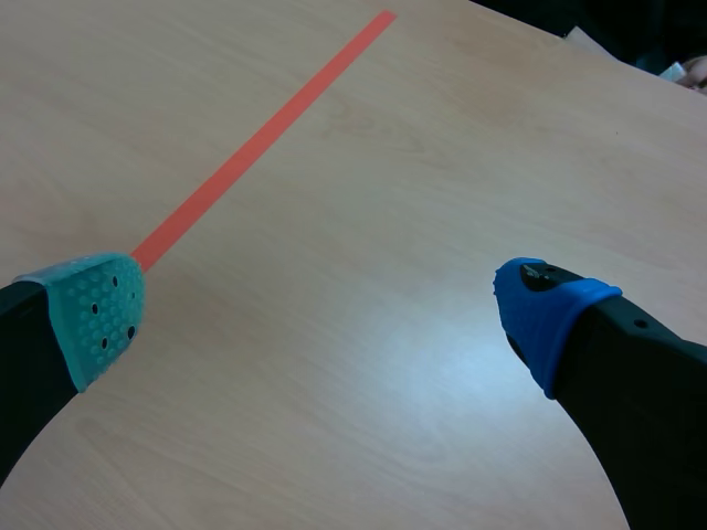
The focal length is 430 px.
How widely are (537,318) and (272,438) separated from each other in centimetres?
22.3

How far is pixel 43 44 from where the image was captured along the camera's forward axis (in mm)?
424

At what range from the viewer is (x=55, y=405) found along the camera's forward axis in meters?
0.10

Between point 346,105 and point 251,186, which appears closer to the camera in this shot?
point 251,186

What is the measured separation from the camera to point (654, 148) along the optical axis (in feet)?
1.51

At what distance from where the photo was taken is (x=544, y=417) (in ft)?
0.98

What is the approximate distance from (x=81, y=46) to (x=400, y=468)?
491 millimetres

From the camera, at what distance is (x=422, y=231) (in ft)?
1.21

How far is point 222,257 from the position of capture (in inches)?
13.04

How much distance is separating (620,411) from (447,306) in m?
0.26

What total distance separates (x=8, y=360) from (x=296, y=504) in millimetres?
215

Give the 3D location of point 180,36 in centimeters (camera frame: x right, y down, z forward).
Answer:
(-19.4, -24.4, 46.0)

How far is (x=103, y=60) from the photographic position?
1.394 feet

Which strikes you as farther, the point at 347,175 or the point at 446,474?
the point at 347,175

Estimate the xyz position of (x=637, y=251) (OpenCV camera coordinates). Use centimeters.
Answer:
(25.1, -1.1, 38.7)

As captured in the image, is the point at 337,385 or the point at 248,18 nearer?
the point at 337,385

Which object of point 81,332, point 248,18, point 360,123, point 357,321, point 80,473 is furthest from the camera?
point 248,18

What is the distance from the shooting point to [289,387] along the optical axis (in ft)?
0.95

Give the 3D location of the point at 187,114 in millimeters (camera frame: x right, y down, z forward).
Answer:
(-163, -140, 403)

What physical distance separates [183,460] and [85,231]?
19.0 cm

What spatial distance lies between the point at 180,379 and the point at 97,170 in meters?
0.20

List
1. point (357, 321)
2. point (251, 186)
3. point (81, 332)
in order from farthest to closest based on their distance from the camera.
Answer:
point (251, 186) > point (357, 321) > point (81, 332)

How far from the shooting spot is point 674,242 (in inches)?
15.68
